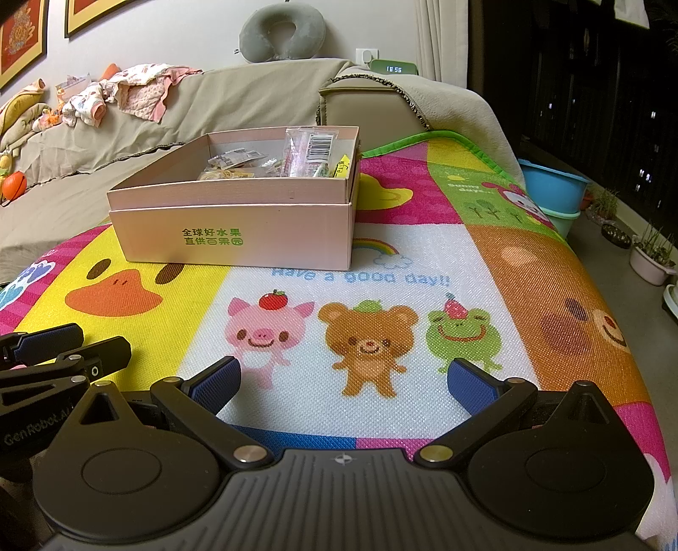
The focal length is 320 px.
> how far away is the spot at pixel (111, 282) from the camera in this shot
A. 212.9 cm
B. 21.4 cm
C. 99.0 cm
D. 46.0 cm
B. 21.4 cm
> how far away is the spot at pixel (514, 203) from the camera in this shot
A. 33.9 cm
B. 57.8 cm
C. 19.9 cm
A. 33.9 cm
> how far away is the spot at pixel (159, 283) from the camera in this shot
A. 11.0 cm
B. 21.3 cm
B. 21.3 cm
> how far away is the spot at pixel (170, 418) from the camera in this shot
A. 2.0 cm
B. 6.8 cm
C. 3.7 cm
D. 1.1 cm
B. 6.8 cm
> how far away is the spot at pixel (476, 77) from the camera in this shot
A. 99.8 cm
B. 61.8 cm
B. 61.8 cm
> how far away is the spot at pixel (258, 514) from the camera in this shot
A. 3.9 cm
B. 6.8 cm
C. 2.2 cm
A. 3.9 cm
